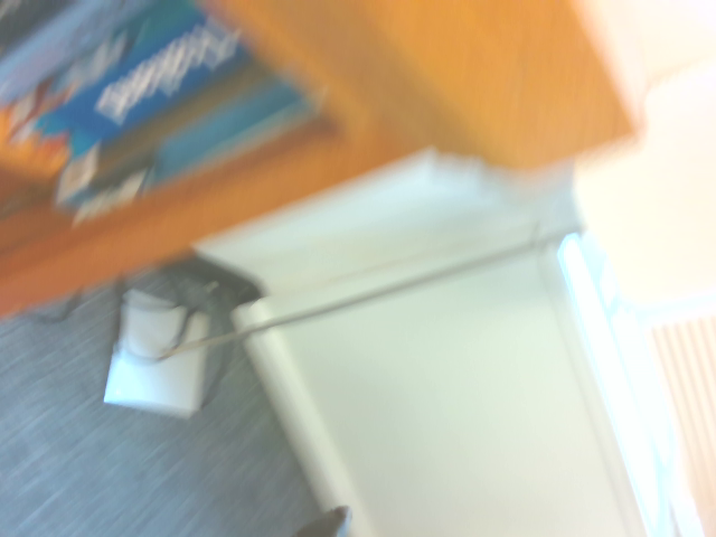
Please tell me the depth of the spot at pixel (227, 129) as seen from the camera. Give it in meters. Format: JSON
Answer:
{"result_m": 0.399}
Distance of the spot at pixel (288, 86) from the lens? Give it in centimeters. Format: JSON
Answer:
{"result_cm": 36.8}
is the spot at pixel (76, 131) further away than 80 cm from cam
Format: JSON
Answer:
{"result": false}
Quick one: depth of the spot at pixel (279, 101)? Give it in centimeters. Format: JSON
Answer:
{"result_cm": 37.5}
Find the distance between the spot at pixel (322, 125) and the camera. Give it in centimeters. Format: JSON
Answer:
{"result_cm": 37.6}
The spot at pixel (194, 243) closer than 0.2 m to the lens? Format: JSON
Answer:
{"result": false}
